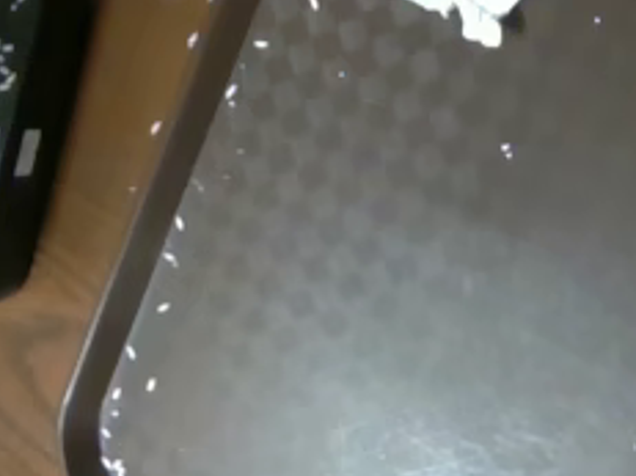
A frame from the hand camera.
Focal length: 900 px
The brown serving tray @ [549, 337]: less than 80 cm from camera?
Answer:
Yes.
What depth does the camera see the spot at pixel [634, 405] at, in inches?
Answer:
Approx. 13.1 in.
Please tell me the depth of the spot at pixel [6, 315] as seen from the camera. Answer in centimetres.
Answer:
Approx. 47.0 cm.
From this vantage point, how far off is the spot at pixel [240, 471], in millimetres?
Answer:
Approx. 411 mm.
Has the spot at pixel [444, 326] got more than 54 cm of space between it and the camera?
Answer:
No.
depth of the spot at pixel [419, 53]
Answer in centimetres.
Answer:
Approx. 36.1 cm.
